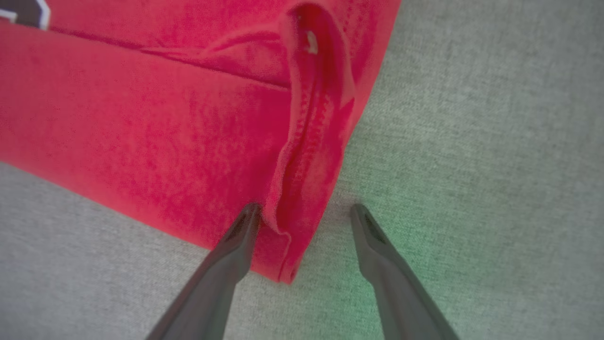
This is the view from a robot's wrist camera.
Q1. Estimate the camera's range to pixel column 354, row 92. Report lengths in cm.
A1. Roughly 9 centimeters

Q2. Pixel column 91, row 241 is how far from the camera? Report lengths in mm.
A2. Roughly 112 millimeters

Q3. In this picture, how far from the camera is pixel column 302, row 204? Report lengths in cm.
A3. Roughly 10 centimeters

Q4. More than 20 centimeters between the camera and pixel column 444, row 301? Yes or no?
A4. No

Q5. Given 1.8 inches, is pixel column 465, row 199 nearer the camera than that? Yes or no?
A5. No

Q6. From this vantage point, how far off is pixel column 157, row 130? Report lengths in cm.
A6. Roughly 10 centimeters

